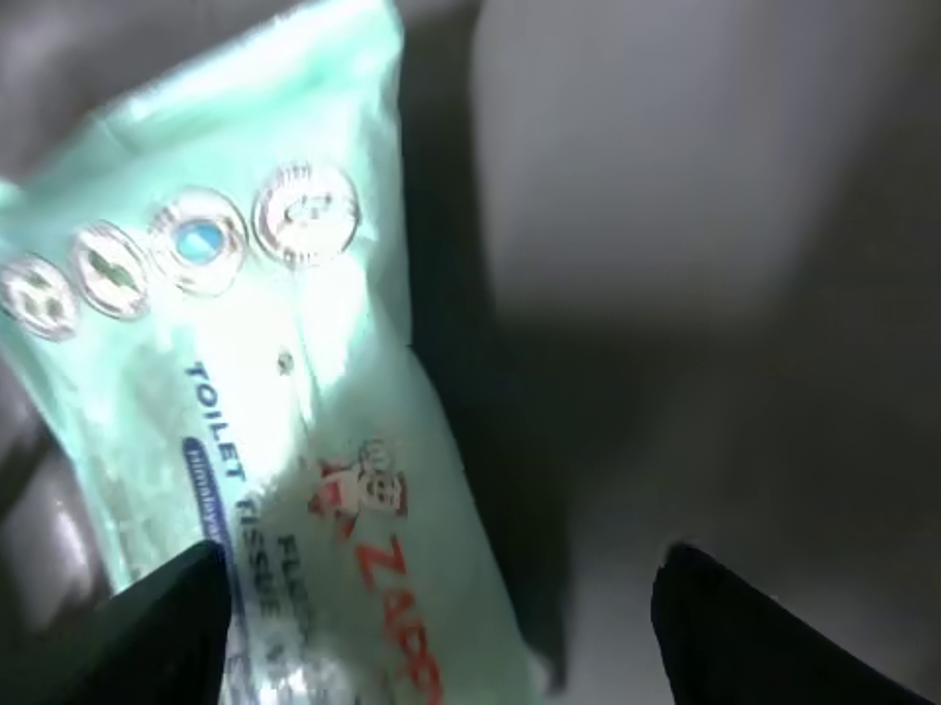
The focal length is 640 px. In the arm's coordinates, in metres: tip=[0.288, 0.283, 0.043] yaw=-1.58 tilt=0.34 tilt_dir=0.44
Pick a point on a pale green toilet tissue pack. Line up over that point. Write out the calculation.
Pale green toilet tissue pack: pixel (228, 333)
Spot straight below the gripper: (432, 578)
Error right in the image: about -0.029 m
Error up in the image: about 0.037 m
Image right, in the arm's axes = (cos(yaw), sin(yaw)) = (cos(-1.58), sin(-1.58)) = (-0.009, -1.000)
Image up, in the arm's axes = (-sin(yaw), cos(yaw)) = (1.000, -0.009)
Move = error right * image right + error up * image up = -0.029 * (-0.009, -1.000) + 0.037 * (1.000, -0.009) = (0.037, 0.029) m
Goal = tip + move = (0.288, 0.283) + (0.037, 0.029) = (0.325, 0.312) m
Distance to move = sqrt(0.037^2 + 0.029^2) = 0.047 m
Lined up before moving (within 0.02 m)? 0.047 >= 0.02, so no
